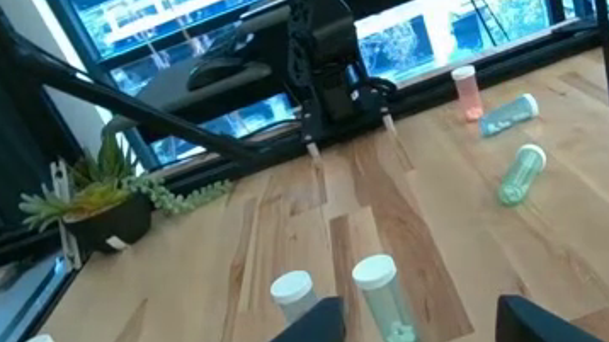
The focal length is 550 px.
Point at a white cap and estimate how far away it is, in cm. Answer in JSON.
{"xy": [375, 271], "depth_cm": 33.2}
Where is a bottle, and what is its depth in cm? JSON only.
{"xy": [529, 162], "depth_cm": 48.3}
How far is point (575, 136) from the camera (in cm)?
53.4
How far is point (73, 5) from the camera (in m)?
3.237
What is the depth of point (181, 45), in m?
3.424
